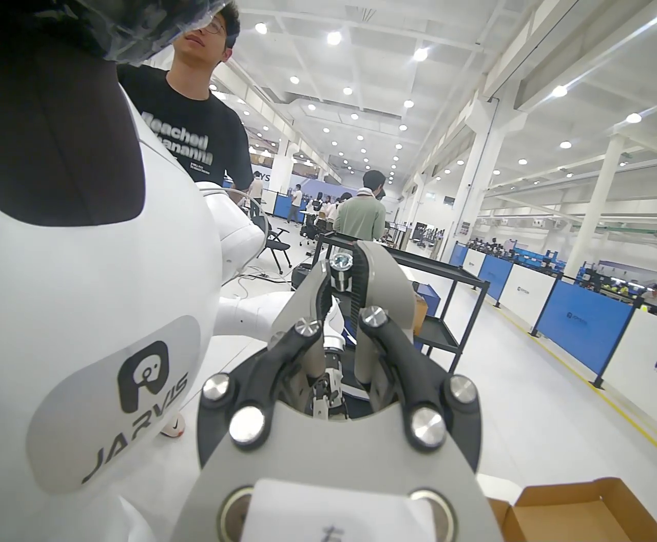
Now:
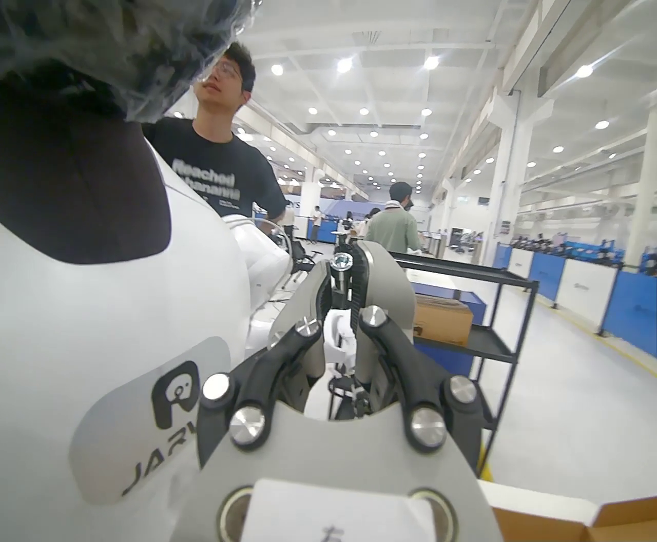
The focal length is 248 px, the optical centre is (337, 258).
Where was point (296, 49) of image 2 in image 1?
[286, 11]
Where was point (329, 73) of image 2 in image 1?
[317, 43]
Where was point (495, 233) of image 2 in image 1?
[455, 232]
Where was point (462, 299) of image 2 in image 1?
[419, 291]
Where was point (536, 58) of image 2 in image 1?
[519, 69]
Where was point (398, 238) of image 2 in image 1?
[366, 227]
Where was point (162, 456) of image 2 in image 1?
[126, 440]
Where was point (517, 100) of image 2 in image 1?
[494, 108]
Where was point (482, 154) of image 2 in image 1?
[455, 155]
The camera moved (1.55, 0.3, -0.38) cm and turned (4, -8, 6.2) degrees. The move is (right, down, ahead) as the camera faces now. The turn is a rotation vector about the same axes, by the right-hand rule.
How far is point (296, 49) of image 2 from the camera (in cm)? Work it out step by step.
Same point in image 1: (286, 11)
Lens distortion: too large to triangulate
Depth by eye ≈ 369.7 cm
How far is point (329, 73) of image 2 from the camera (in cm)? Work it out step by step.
Same point in image 1: (317, 43)
Lens distortion: too large to triangulate
Depth by eye ≈ 411.8 cm
